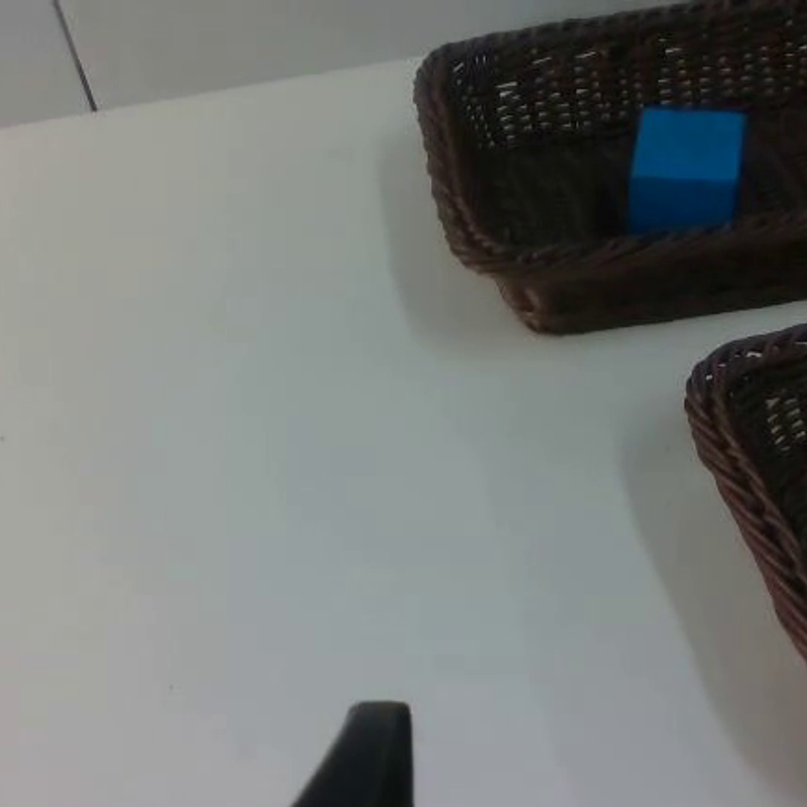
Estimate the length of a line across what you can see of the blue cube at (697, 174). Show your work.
Physical span ≈ 4.9 cm
Edges: (630, 170), (738, 177)
Span in pixels = sqrt((738 - 630)^2 + (177 - 170)^2) = 108 px
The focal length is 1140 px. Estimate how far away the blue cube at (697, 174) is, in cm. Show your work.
Distance = focal length * physical span / span in pixels = 1140 * 4.9 / 108 = 51.7 cm
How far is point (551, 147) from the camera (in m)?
0.642
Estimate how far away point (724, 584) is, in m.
0.467
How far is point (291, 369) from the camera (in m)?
0.568
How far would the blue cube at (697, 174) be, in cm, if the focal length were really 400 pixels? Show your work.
Distance = focal length * physical span / span in pixels = 400 * 4.9 / 108 = 18.1 cm
